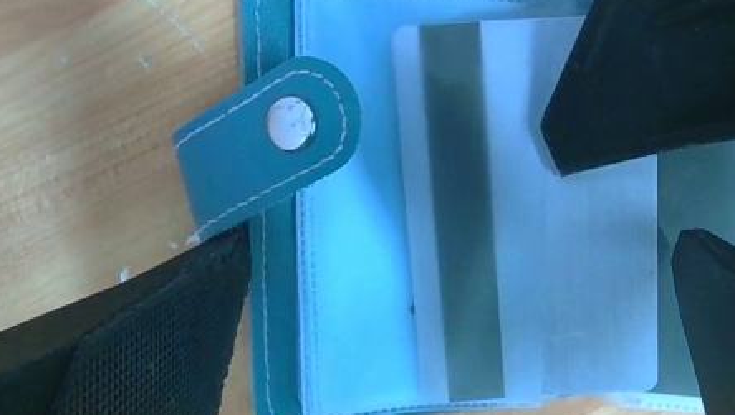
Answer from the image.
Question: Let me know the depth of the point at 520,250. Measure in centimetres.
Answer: about 15.3cm

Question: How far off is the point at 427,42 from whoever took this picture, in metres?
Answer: about 0.147m

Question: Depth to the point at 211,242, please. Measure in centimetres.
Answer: about 14.1cm

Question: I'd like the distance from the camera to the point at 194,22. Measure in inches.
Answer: about 5.8in

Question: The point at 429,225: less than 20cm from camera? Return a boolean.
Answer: true

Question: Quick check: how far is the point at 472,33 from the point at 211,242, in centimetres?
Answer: about 6.6cm

